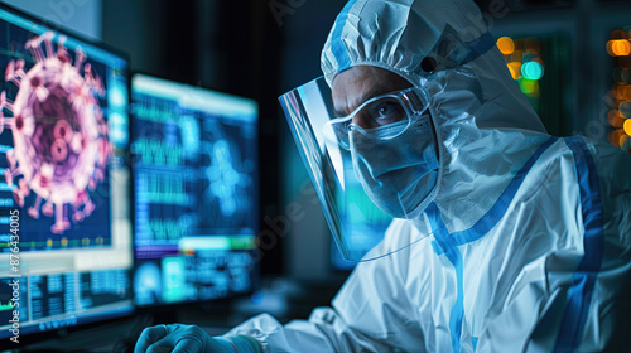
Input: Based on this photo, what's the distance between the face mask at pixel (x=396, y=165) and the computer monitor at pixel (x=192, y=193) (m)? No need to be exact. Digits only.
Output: 0.51
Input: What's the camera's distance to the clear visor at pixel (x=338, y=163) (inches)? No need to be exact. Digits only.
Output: 42
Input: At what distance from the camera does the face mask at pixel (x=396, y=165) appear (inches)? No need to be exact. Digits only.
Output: 41
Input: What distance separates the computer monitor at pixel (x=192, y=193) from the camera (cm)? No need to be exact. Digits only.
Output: 144
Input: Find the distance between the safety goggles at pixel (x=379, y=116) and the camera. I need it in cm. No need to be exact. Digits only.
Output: 104
